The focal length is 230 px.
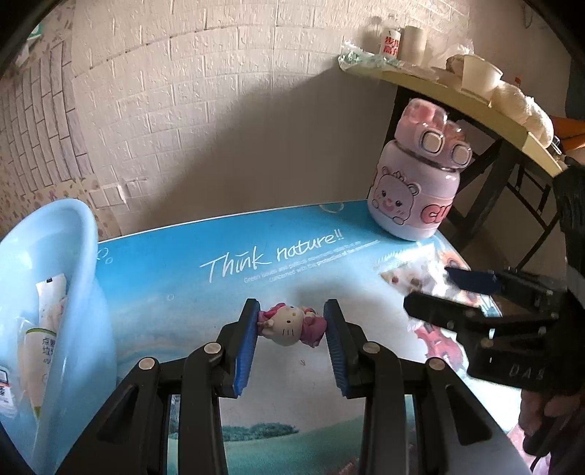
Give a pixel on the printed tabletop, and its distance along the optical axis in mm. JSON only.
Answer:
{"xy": [227, 292], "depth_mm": 186}

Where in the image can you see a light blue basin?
(55,255)

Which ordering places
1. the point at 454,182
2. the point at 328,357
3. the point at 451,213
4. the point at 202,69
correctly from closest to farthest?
the point at 328,357 < the point at 454,182 < the point at 451,213 < the point at 202,69

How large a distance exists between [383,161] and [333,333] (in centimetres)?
20.5

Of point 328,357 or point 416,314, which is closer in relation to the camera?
point 416,314

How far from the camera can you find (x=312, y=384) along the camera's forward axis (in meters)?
0.136

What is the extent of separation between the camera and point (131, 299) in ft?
0.547

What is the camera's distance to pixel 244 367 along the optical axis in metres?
0.077

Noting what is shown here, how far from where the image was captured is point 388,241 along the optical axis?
24.8 cm

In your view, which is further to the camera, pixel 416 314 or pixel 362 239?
pixel 362 239

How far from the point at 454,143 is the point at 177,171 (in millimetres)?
772

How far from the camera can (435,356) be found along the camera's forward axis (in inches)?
5.88

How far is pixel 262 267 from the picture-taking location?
209 millimetres

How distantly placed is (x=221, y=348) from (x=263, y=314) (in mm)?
41

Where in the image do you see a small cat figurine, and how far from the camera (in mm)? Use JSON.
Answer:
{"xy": [288, 325], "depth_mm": 106}

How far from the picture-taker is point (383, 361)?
0.069 meters

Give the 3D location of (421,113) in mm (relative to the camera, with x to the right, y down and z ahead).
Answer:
(131, -138, 171)

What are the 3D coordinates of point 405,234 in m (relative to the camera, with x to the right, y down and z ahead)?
(0.131, -0.016, 0.238)

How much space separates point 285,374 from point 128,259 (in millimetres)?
200

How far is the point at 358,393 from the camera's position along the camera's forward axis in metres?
0.065
